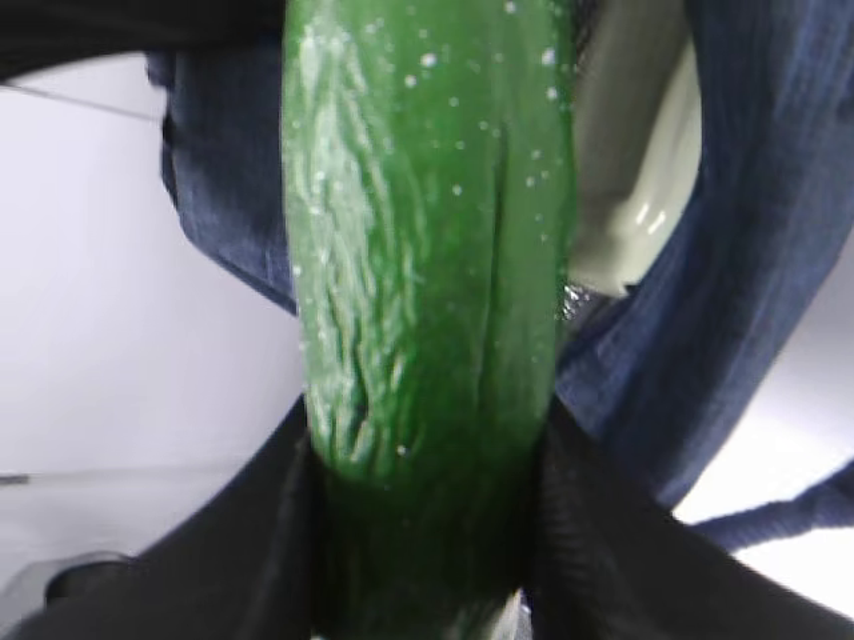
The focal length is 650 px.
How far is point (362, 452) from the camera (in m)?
0.084
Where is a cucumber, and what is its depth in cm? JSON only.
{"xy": [429, 119], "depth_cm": 7.4}
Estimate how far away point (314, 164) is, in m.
0.079
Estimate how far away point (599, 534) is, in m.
0.073
